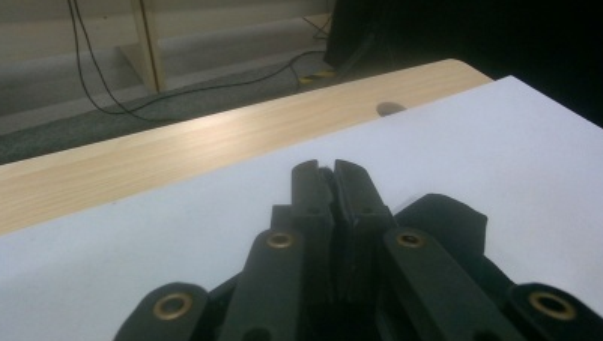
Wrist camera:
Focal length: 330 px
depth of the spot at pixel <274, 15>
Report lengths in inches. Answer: From where the picture was taken, the spot at pixel <274, 15> is about 60.4in away.
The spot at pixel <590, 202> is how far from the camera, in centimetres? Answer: The distance from the camera to the spot at pixel <590, 202> is 35.4cm.
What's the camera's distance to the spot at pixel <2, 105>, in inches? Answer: The distance between the lens and the spot at pixel <2, 105> is 48.4in.
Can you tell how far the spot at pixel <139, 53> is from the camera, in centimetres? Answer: Looking through the camera, the spot at pixel <139, 53> is about 133.1cm away.
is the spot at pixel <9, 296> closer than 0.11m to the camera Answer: No
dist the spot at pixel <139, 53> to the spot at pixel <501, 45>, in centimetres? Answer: Taking depth into account, the spot at pixel <139, 53> and the spot at pixel <501, 45> are 136.3cm apart.
